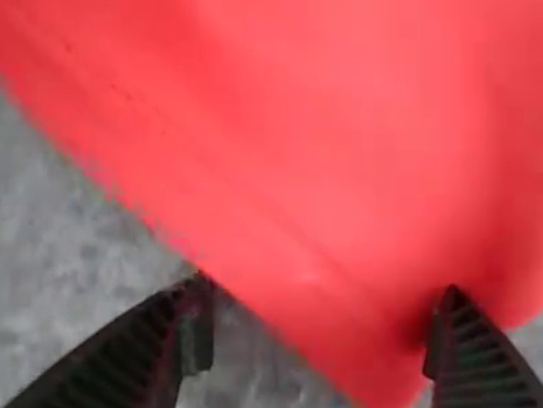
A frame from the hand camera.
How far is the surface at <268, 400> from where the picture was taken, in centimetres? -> 12.8
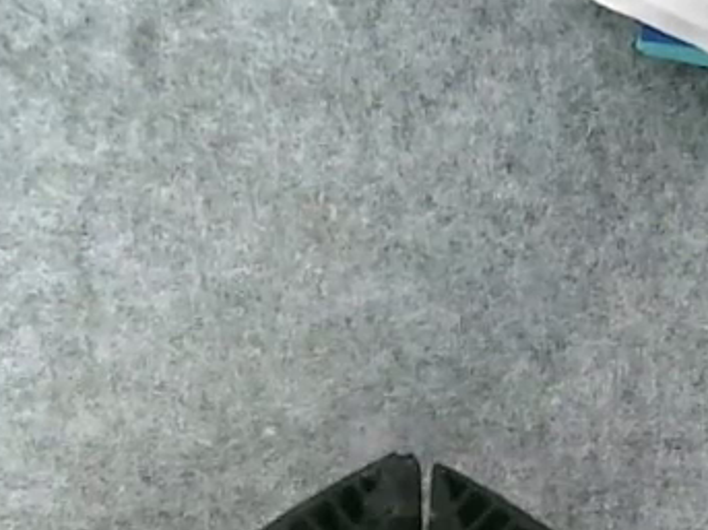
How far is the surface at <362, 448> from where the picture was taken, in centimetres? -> 23.2
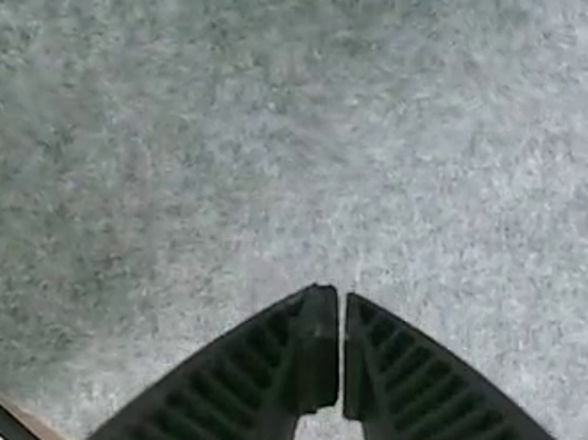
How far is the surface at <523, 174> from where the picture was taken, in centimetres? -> 28.6
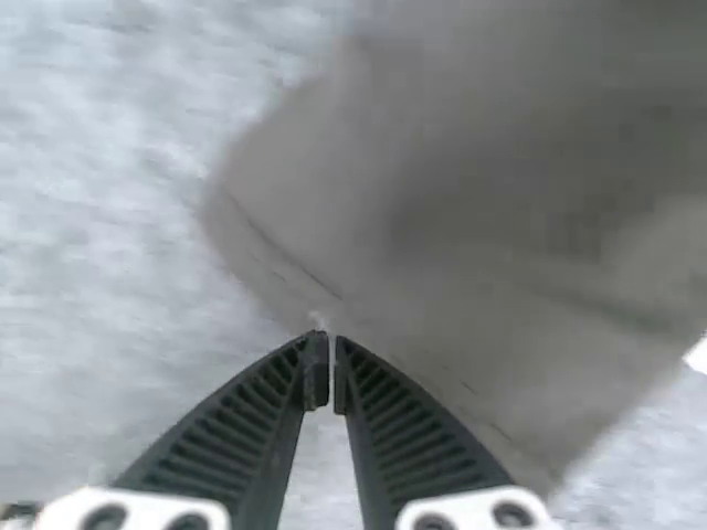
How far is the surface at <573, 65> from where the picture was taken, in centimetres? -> 20.1
